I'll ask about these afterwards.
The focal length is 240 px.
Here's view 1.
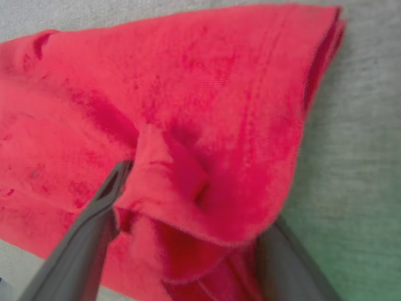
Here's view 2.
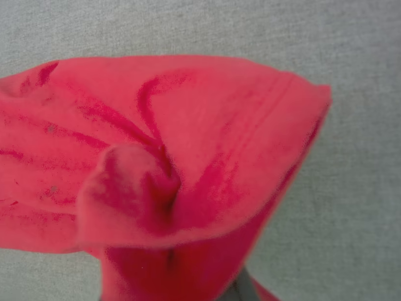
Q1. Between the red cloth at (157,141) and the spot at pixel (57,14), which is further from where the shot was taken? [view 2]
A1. The spot at pixel (57,14).

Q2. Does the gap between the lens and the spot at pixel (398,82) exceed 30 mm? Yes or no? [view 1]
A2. Yes.

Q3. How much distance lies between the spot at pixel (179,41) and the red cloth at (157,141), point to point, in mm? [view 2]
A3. 67 mm.

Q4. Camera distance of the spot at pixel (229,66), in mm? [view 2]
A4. 131 mm.

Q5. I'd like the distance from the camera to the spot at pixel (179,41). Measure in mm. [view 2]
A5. 150 mm.

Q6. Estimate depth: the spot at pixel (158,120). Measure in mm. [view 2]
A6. 132 mm.

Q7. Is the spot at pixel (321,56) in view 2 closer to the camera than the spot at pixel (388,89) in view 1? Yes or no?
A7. No.

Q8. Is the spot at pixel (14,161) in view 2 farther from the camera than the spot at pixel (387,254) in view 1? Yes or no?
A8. Yes.

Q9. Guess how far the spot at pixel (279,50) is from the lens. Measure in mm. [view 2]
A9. 136 mm.

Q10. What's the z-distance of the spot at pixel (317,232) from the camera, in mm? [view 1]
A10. 79 mm.

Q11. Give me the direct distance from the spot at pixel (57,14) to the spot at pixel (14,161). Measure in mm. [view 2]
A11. 122 mm.

